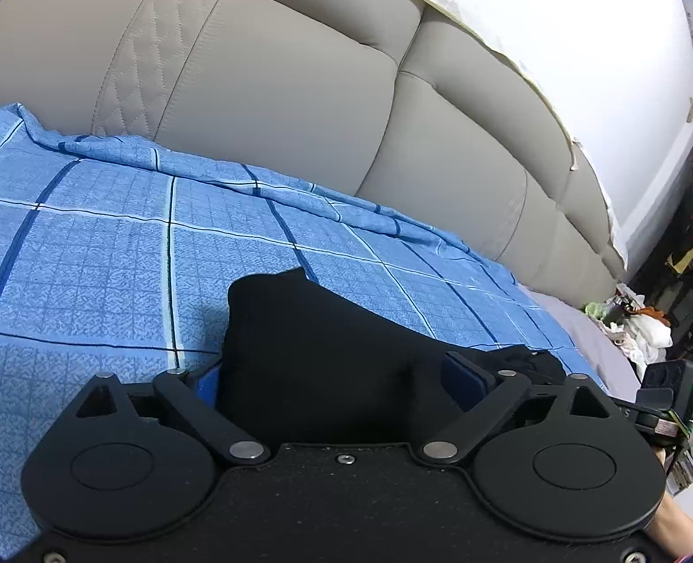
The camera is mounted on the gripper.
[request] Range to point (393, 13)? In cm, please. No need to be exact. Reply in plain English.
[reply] The camera sees point (393, 13) at a depth of 35 centimetres.
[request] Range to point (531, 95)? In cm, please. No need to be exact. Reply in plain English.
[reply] The camera sees point (531, 95) at a depth of 51 centimetres.
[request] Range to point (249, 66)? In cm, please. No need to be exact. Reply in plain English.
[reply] The camera sees point (249, 66) at a depth of 29 centimetres.
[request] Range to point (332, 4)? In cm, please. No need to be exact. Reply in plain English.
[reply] The camera sees point (332, 4) at a depth of 31 centimetres.
